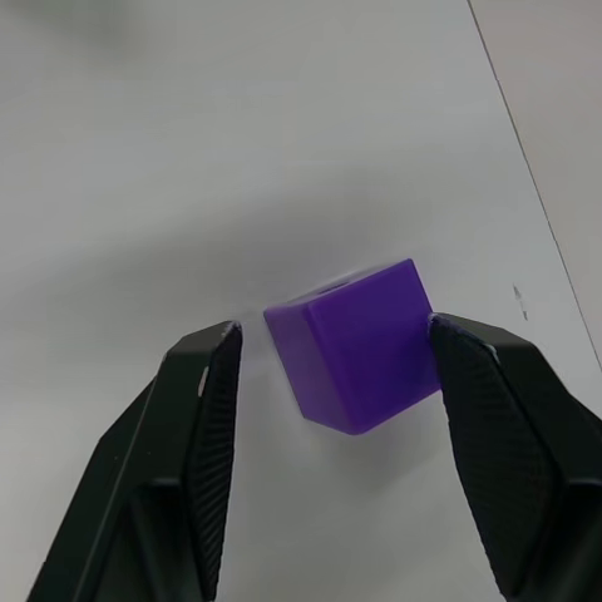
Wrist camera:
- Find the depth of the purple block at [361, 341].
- 10.0cm
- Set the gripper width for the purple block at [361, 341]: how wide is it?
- 3.5cm
